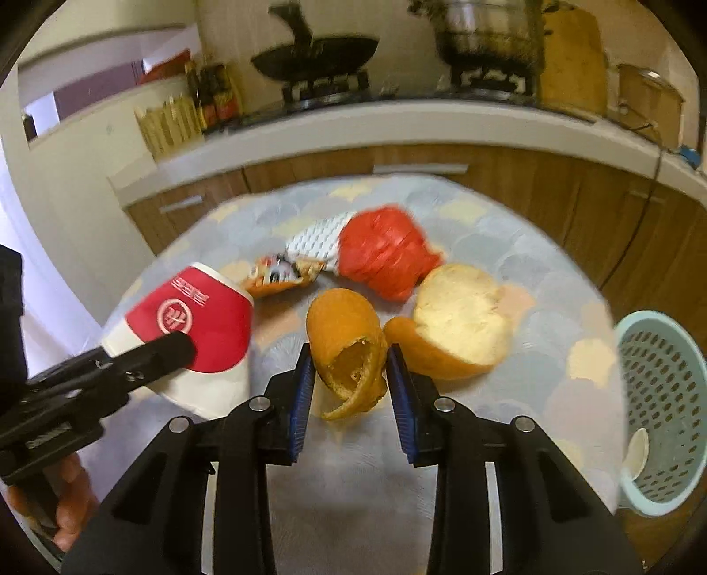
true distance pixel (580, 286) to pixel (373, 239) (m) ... 0.20
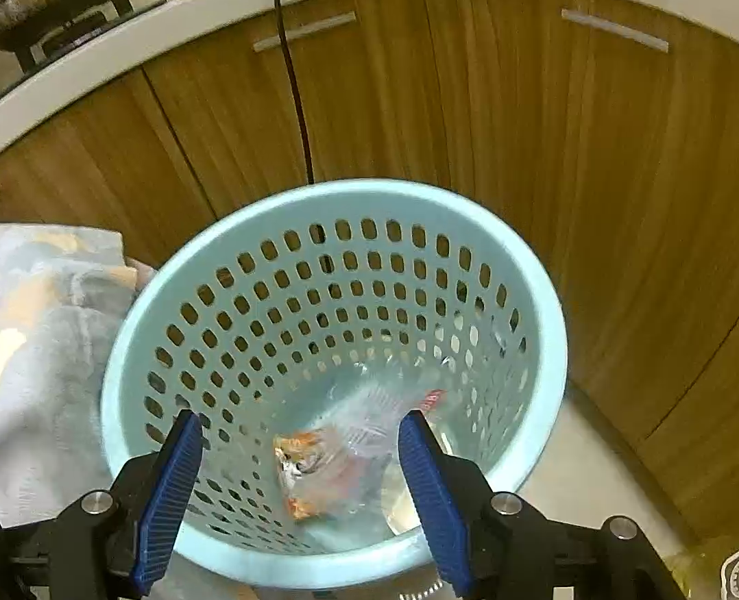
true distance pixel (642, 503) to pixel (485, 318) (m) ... 0.74
